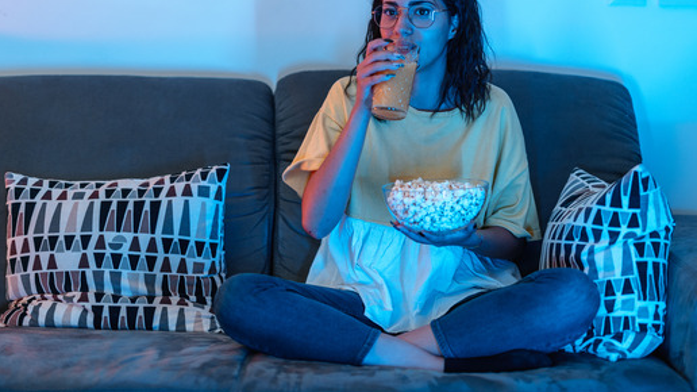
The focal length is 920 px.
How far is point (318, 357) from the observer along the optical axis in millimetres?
1610

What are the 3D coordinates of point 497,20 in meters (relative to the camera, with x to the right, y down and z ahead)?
(0.39, -0.46, 2.39)

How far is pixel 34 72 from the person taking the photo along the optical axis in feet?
7.98

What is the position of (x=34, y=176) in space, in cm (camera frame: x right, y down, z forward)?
(-71, -4, 210)

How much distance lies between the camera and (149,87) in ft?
7.20

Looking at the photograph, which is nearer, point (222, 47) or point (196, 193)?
point (196, 193)

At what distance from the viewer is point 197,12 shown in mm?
2409

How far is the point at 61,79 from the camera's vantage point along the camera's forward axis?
7.29 feet

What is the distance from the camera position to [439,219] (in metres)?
1.60

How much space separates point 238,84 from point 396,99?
2.25ft

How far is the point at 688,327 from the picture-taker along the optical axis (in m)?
1.57

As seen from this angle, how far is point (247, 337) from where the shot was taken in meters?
1.65

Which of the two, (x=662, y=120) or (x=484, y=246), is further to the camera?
(x=662, y=120)

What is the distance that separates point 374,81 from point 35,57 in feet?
3.80

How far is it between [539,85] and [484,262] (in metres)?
0.50

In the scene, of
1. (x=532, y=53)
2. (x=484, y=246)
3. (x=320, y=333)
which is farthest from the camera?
(x=532, y=53)

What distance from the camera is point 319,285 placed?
1883 mm

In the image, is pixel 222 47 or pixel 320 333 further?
pixel 222 47

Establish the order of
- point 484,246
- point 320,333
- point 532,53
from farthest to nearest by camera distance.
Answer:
point 532,53
point 484,246
point 320,333

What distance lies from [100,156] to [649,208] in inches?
47.7

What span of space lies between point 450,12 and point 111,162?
2.75 feet

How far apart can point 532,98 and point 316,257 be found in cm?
66

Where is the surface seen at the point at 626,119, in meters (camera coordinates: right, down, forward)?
(0.68, -0.19, 2.21)
